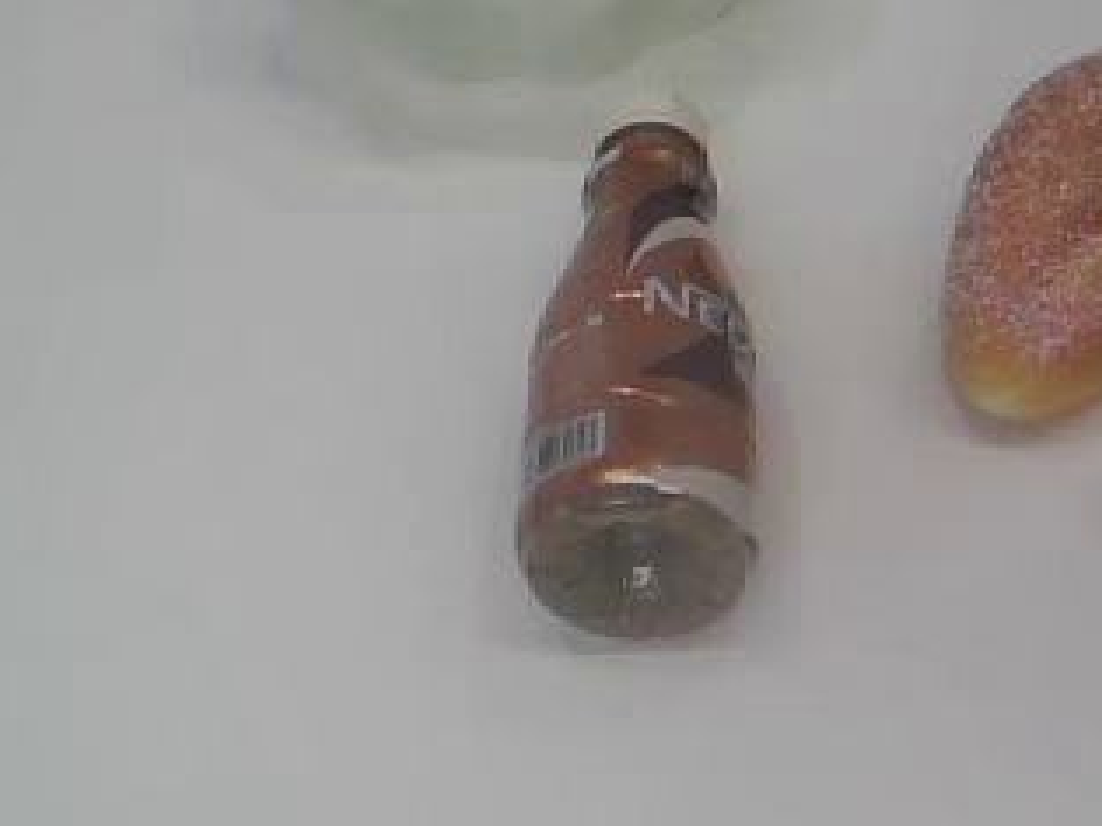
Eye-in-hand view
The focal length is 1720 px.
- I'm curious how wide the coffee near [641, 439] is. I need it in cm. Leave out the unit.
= 5.4
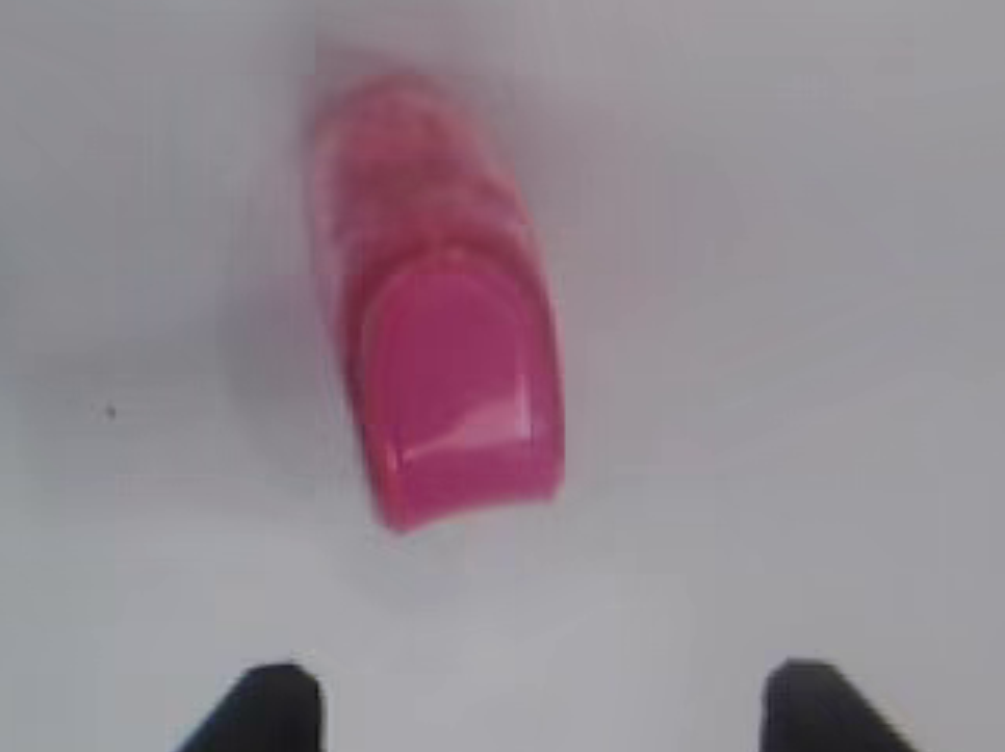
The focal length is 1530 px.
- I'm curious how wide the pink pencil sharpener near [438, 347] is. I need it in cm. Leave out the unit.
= 1.9
